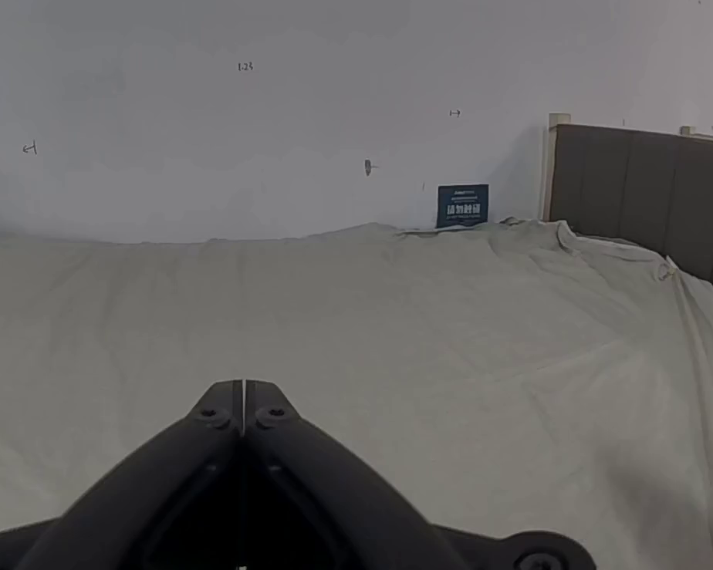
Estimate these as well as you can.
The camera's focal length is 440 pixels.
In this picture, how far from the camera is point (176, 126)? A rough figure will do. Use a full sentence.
Relative to the camera, point (176, 126) sits at a depth of 41 inches.
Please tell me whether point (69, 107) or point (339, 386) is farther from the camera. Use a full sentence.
From the camera's viewpoint, the farther of point (69, 107) and point (339, 386) is point (69, 107).
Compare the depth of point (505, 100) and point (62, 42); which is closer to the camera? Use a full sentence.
Between point (62, 42) and point (505, 100), the nearer to the camera turns out to be point (62, 42).
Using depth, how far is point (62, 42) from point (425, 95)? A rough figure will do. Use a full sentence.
The distance from point (62, 42) to point (425, 95) is 42 inches.
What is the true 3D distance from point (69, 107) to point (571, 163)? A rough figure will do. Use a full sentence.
The segment joining point (69, 107) and point (571, 163) has a length of 57 inches.
